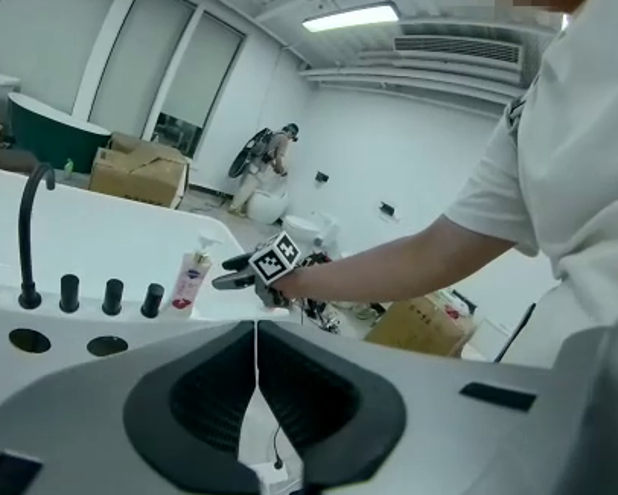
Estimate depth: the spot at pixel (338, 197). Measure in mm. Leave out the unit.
3234

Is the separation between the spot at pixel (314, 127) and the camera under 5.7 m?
Yes

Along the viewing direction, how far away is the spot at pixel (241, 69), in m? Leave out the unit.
2.662

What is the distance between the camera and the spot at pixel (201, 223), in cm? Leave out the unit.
109.5

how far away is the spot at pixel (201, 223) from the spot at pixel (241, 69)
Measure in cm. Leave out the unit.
297.2

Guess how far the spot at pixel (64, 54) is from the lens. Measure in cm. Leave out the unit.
110.3

